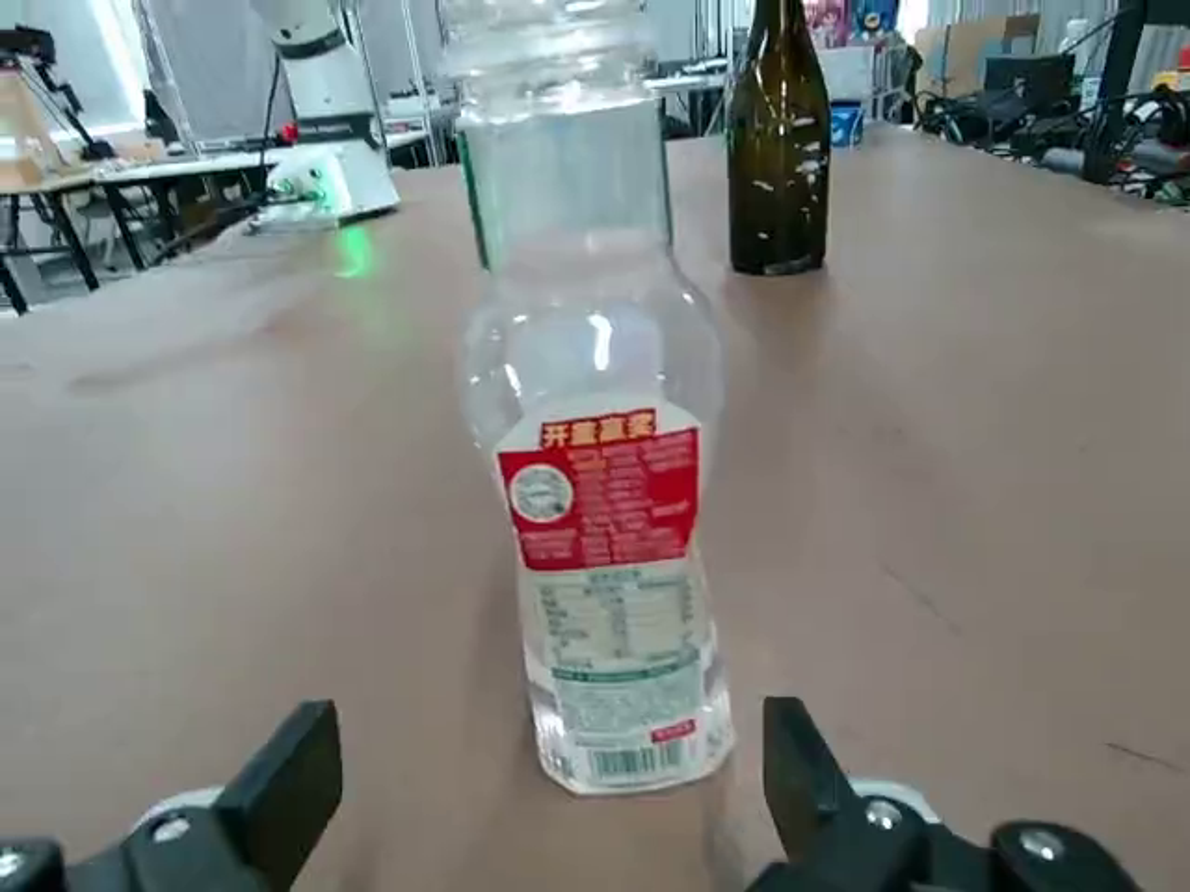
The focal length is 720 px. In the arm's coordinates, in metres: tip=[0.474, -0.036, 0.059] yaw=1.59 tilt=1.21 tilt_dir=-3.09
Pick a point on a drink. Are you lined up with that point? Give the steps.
Drink: at (597, 502)
Going straight down, the gripper lands at: (585, 868)
Offset right in the image: about 0.012 m
Offset up in the image: about 0.015 m
Image right, in the arm's axes = (cos(yaw), sin(yaw)) = (cos(1.59), sin(1.59)) = (-0.019, 1.000)
Image up, in the arm's axes = (-sin(yaw), cos(yaw)) = (-1.000, -0.019)
Move = offset right * image right + offset up * image up = 0.012 * (-0.019, 1.000) + 0.015 * (-1.000, -0.019) = (-0.015, 0.012) m
Goal = tip + move = (0.474, -0.036) + (-0.015, 0.012) = (0.459, -0.024) m
Distance to move = sqrt((-0.015)^2 + 0.012^2) = 0.019 m
Lined up (within 0.02 m)? 0.019 < 0.02, so yes
